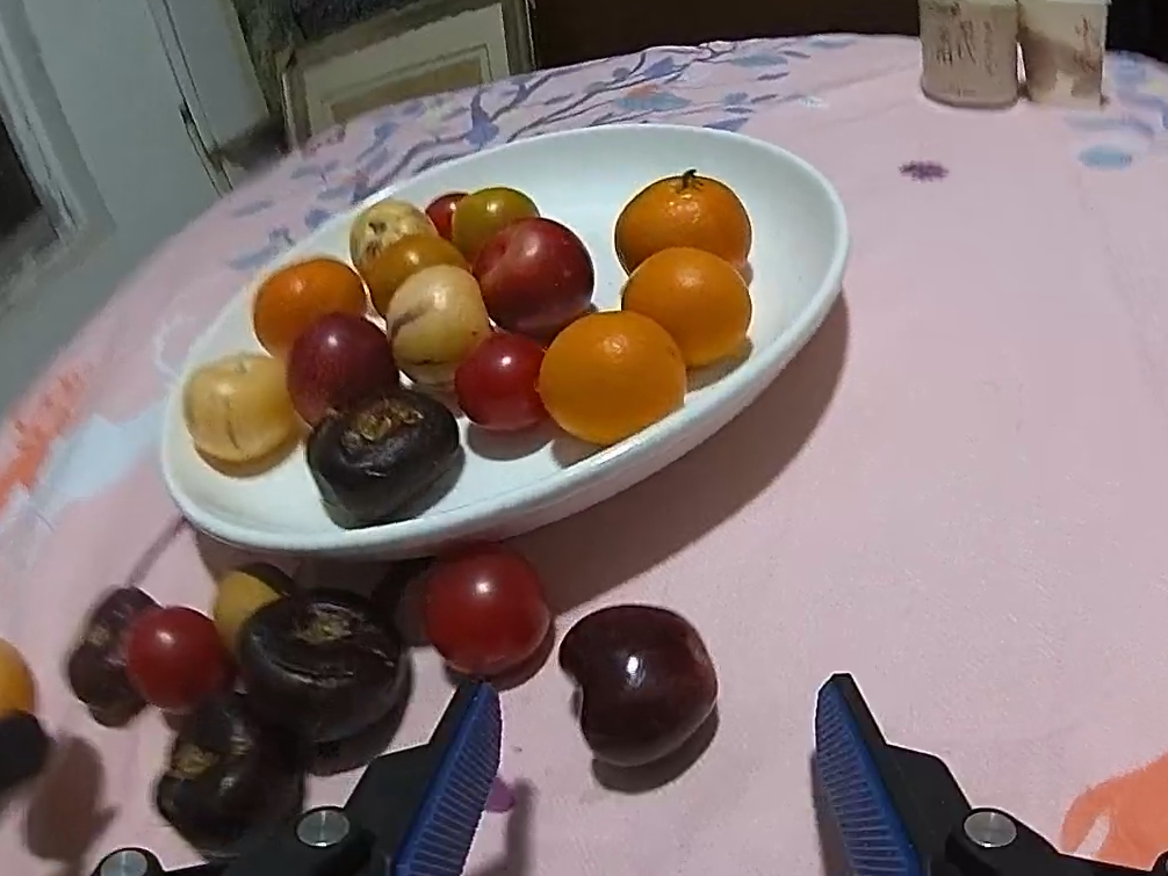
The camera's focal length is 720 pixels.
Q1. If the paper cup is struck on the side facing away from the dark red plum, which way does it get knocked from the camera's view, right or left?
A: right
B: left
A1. B

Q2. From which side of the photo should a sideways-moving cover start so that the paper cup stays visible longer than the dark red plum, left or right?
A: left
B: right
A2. A

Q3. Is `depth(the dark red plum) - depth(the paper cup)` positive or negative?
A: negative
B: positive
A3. A

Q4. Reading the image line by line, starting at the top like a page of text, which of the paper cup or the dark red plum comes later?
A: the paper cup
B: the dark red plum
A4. B

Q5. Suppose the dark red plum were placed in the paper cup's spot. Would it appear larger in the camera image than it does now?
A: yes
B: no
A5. B

